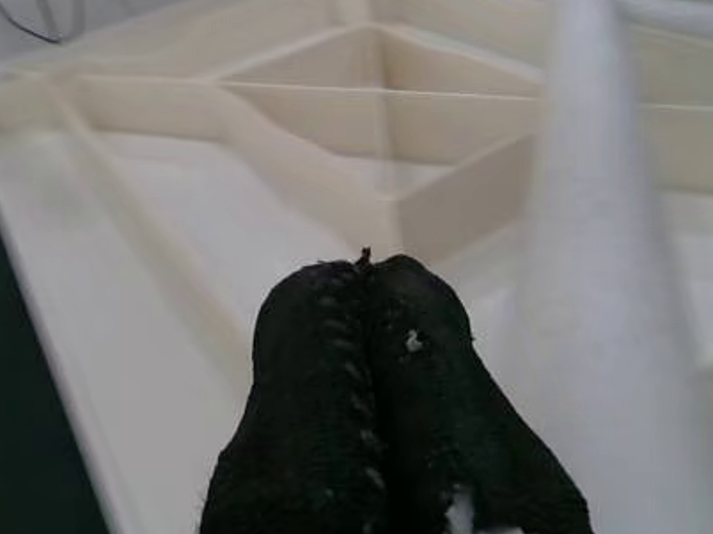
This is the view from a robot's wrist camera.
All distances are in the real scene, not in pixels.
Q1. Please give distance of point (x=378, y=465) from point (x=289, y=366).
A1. Point (x=378, y=465) and point (x=289, y=366) are 0.5 in apart.

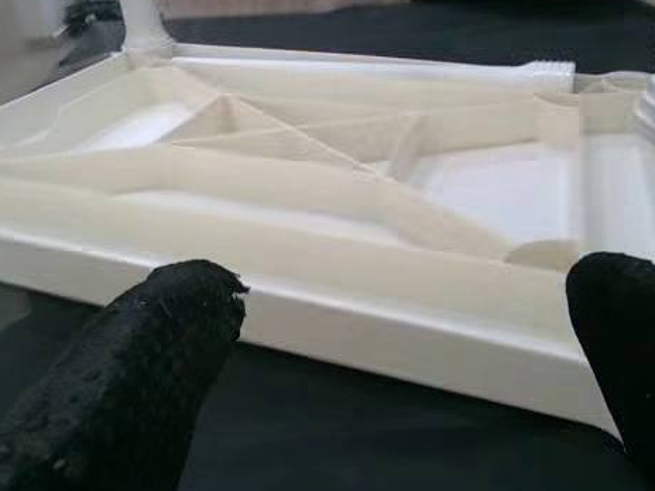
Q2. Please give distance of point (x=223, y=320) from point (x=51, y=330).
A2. Point (x=223, y=320) and point (x=51, y=330) are 8.3 in apart.

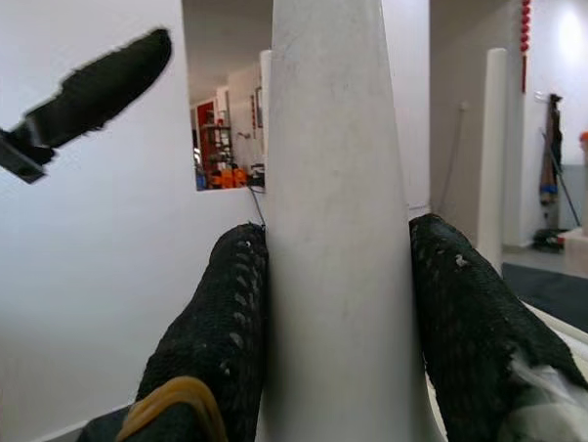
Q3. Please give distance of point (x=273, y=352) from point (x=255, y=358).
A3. Point (x=273, y=352) and point (x=255, y=358) are 0.6 in apart.

